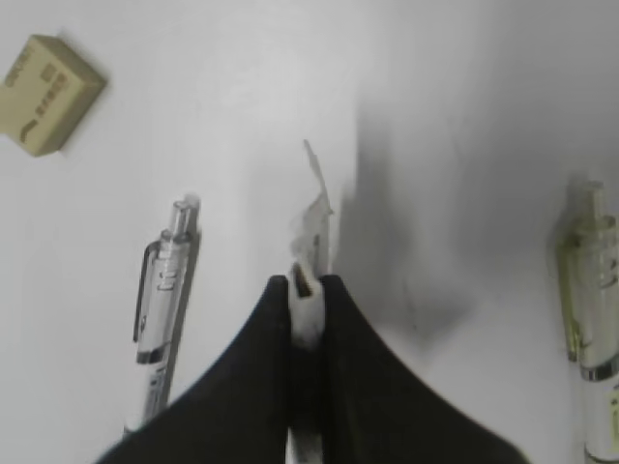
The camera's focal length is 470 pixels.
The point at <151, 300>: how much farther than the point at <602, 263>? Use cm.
Roughly 2.7 centimetres
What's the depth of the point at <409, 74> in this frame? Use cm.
Roughly 13.5 centimetres
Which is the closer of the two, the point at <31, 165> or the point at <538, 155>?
The point at <538, 155>
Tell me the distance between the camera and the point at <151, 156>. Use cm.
Roughly 15.4 centimetres
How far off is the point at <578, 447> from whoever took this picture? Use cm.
Roughly 16.5 centimetres
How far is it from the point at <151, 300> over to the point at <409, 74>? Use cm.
Roughly 11.0 centimetres
